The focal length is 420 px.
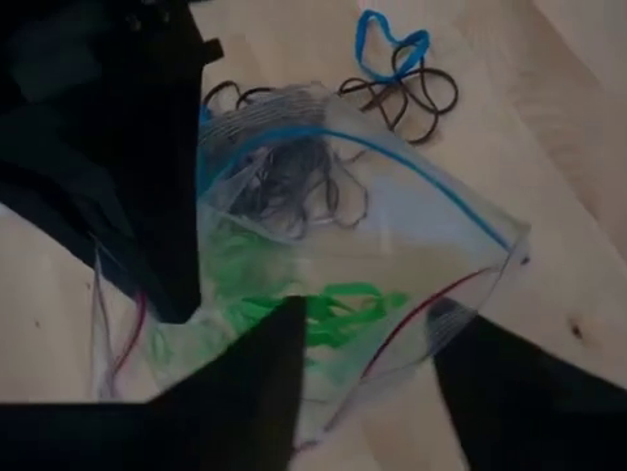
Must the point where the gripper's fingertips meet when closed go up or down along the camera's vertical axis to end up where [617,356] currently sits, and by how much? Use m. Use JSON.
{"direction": "down", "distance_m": 0.041}

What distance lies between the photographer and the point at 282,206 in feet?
0.964

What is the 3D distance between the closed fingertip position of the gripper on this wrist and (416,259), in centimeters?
15.0

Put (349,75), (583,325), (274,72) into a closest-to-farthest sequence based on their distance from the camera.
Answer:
(583,325), (349,75), (274,72)

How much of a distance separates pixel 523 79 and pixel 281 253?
0.608 feet

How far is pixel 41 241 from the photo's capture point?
1.341 ft

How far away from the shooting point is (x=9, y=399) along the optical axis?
39.4 cm

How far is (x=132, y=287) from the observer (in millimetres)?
121

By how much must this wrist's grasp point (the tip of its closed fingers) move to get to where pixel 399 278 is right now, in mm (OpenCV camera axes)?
(36, 6, 146)

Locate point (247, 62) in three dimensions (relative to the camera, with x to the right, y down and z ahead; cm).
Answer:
(-5.1, -13.6, 33.5)

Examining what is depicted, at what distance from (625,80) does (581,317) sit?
13.1cm

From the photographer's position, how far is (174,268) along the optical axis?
0.123 m

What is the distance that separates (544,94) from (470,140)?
0.047 m

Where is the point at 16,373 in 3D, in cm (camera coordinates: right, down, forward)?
(-27.1, 12.6, 39.6)

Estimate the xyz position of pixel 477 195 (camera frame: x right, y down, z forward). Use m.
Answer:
(0.097, -0.023, 0.244)

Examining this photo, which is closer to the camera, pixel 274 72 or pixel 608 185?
pixel 608 185

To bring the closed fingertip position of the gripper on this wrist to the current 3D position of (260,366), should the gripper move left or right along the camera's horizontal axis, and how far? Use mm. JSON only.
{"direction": "left", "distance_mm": 24}

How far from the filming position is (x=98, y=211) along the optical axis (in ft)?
0.338

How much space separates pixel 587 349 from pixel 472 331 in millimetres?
173

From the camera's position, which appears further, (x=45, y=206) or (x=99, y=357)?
(x=99, y=357)

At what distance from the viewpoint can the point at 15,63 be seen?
0.281 feet

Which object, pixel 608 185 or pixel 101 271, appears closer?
pixel 101 271

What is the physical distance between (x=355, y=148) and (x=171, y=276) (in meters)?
0.186

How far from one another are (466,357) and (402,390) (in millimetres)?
180

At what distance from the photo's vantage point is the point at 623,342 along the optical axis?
20.3cm

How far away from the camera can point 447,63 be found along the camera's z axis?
0.265 metres

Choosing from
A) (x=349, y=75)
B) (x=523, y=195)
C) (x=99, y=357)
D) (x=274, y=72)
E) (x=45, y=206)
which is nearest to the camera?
(x=45, y=206)
